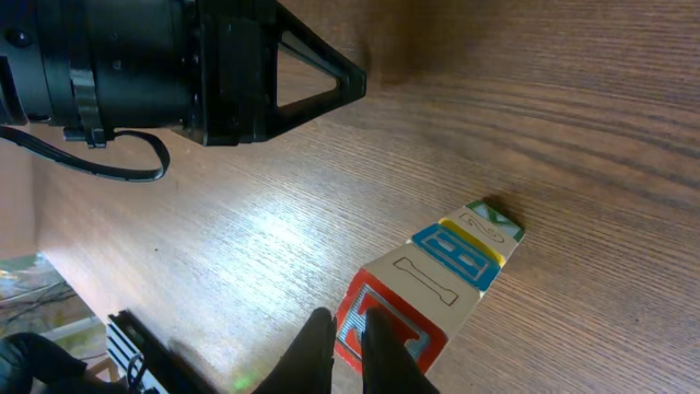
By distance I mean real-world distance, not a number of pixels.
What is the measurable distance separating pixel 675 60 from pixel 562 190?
67 mm

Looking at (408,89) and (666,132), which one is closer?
(666,132)

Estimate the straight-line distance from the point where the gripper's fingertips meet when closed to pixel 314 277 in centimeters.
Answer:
17.8

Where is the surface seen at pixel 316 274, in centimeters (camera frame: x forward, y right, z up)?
(26.8, -2.3, -5.9)

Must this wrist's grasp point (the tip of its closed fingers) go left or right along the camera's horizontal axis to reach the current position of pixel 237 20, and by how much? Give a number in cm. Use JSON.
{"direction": "left", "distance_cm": 3.9}

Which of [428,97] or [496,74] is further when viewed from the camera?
[428,97]

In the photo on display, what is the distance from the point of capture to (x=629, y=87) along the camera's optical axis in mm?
154

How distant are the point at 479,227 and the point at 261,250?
197 millimetres

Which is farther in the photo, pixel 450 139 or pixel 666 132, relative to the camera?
pixel 450 139

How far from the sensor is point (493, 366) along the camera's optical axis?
0.199 metres

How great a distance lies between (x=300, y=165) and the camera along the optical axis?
0.267 m

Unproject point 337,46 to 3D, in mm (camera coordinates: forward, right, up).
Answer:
(238, -6, 100)

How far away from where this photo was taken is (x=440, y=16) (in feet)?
0.648

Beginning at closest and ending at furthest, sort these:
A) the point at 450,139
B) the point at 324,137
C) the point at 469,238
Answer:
the point at 469,238, the point at 450,139, the point at 324,137

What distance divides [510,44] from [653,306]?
0.139 metres

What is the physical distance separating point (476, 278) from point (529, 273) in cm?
8.1

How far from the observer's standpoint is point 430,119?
207 mm

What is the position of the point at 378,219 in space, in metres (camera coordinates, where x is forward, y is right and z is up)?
(0.232, 0.021, -0.016)

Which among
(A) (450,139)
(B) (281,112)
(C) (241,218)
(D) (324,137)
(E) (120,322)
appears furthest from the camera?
(E) (120,322)

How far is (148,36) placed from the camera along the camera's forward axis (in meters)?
0.132

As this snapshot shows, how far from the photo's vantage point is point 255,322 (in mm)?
315

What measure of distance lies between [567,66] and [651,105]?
38 mm

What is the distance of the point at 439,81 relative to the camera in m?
0.201

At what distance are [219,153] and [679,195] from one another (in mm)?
310

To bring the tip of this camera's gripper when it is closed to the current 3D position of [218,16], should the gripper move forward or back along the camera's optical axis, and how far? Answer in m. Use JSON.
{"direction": "forward", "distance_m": 0.028}

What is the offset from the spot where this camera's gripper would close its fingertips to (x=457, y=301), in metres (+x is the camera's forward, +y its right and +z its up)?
(0.012, 0.034, 0.003)

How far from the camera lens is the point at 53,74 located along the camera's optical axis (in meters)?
0.120
